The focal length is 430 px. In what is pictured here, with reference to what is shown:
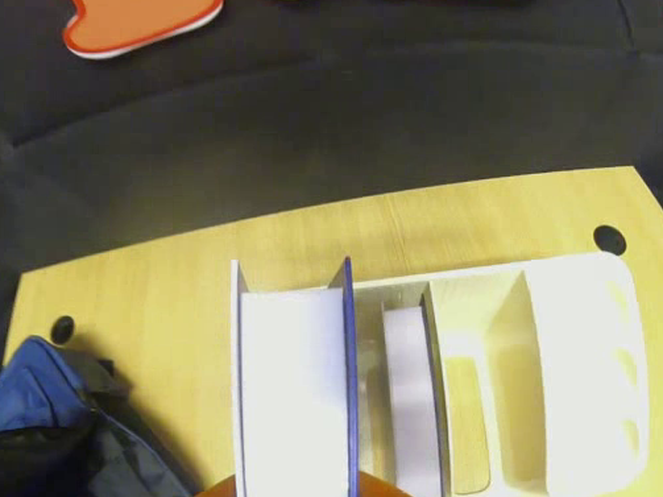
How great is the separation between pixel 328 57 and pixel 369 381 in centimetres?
38.6

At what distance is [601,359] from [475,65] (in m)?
0.31

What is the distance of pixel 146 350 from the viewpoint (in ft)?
1.79

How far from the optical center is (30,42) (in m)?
0.23

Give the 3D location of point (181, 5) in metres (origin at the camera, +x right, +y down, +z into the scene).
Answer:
(-0.097, -0.201, 0.240)

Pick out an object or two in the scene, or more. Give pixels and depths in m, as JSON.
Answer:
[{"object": "book", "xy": [291, 410], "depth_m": 0.111}, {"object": "bag", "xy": [28, 438], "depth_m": 0.298}, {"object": "white bookshelf", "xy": [567, 371], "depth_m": 0.301}]

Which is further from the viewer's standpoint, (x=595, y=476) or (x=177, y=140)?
(x=177, y=140)

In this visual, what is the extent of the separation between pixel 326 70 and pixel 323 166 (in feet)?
0.58

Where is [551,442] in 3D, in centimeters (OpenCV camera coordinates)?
(18.6, 16.8, 27.6)

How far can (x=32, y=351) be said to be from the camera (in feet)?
1.41

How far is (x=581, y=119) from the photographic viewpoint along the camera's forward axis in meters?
0.45

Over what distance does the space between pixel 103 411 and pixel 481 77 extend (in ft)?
1.91

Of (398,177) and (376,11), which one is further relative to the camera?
(398,177)

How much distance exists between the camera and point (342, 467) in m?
0.10

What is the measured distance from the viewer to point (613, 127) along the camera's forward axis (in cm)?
46.4

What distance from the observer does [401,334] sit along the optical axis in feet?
0.93

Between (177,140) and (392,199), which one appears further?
(392,199)

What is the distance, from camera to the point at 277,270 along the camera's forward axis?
0.59 meters
